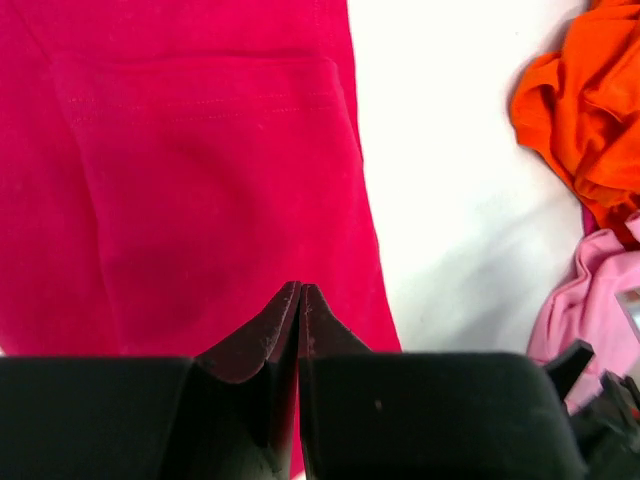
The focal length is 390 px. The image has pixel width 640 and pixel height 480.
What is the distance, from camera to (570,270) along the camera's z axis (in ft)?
1.362

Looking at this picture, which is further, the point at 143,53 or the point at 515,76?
the point at 515,76

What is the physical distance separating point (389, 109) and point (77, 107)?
0.617 feet

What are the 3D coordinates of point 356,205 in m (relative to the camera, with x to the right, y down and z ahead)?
(0.026, -0.026, 0.250)

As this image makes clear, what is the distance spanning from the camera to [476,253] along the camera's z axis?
0.333 metres

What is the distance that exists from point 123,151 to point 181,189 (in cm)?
3.1

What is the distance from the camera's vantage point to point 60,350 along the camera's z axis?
18.1cm

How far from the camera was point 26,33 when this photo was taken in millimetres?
162

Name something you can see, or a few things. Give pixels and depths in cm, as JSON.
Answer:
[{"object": "pink shirt", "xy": [585, 301], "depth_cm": 40.5}, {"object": "orange shirt", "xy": [580, 111], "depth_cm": 33.3}, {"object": "crimson cloth", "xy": [201, 180], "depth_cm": 20.2}]

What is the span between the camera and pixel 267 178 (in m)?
0.219

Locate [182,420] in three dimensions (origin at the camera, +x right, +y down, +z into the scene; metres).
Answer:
(-0.011, 0.015, 0.033)

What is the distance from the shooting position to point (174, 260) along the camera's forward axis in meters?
0.199

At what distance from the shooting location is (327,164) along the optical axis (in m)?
0.237

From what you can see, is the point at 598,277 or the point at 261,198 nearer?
the point at 261,198

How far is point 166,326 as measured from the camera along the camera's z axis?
0.200m

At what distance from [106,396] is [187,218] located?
177 mm

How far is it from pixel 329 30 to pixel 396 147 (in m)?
0.089

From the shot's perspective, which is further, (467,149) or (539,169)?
(539,169)
